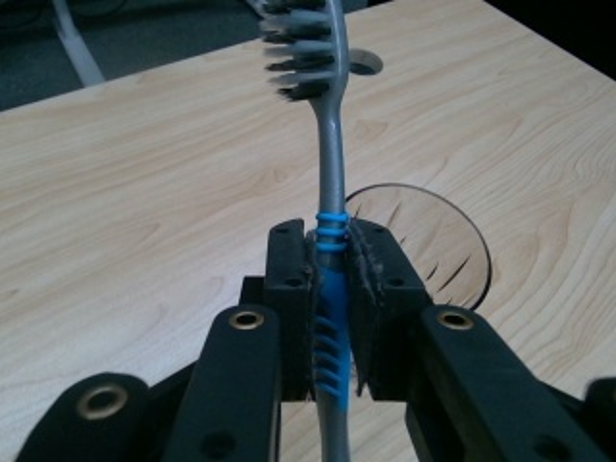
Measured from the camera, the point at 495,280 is 12.5 inches away.
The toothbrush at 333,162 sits 3.6 inches from the camera.
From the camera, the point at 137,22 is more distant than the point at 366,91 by 44.7 inches.
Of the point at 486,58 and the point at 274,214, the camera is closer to the point at 274,214.
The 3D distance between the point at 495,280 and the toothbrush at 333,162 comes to 10.5 inches.
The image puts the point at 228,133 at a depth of 14.3 inches.
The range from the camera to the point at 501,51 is 20.1 inches.
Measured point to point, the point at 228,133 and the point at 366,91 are 6.1 inches apart.
